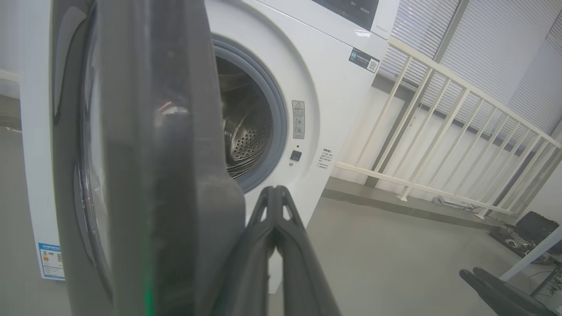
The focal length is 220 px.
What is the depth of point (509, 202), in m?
2.096
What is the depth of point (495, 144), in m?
1.757
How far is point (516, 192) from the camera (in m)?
2.055
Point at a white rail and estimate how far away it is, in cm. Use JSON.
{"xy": [492, 179], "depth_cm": 193.7}
